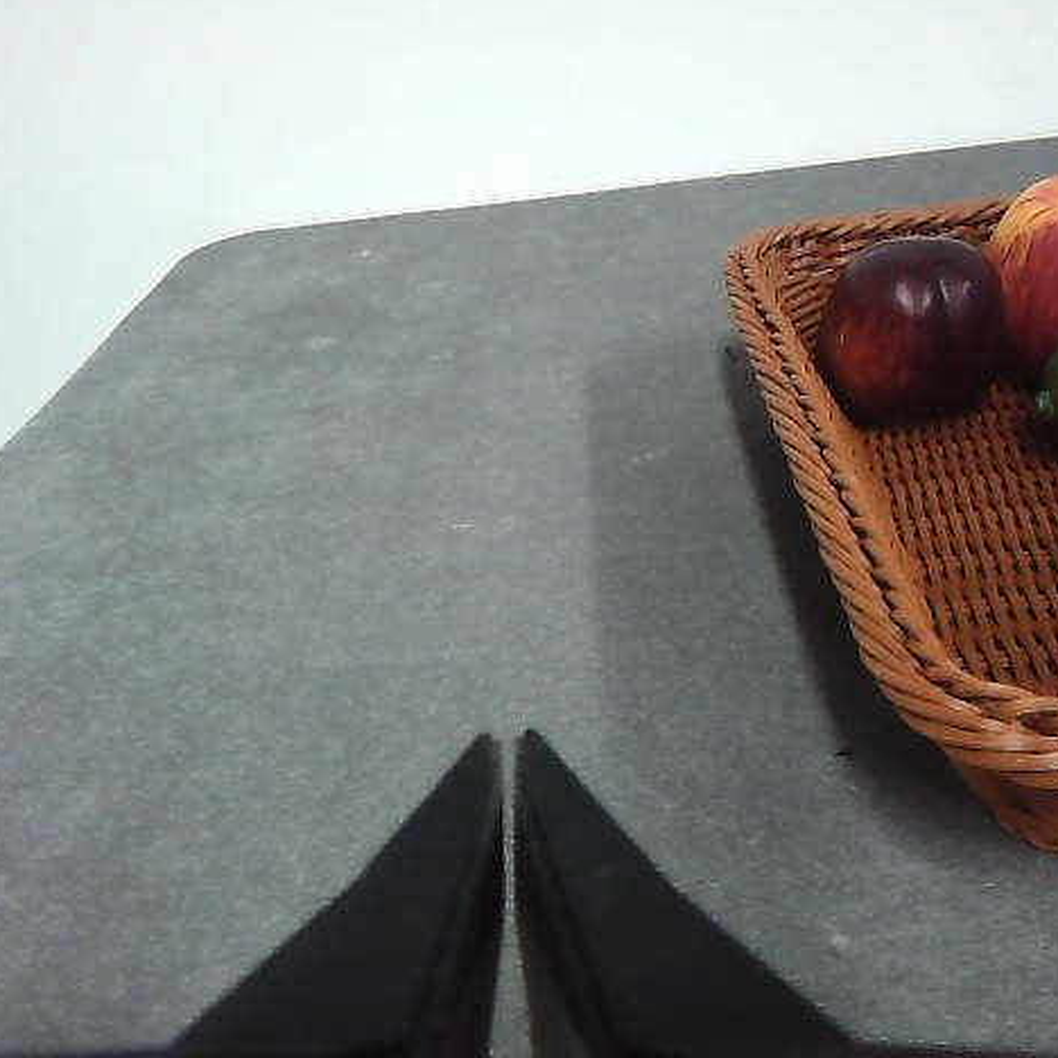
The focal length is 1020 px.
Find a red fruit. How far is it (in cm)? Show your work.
Location: (912, 333)
Opposite edges: (909, 238), (909, 417)
Span in the image = 417 - 238 = 179 px
Real span ≈ 6.1 cm
Depth = focal length × real span / span in the image = 1020 × 6.1 / 179 = 34.8 cm
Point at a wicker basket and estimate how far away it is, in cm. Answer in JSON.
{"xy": [952, 527], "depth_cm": 32.0}
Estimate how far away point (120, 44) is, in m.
0.66
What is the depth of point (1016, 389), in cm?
38.1
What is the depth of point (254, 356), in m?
0.54
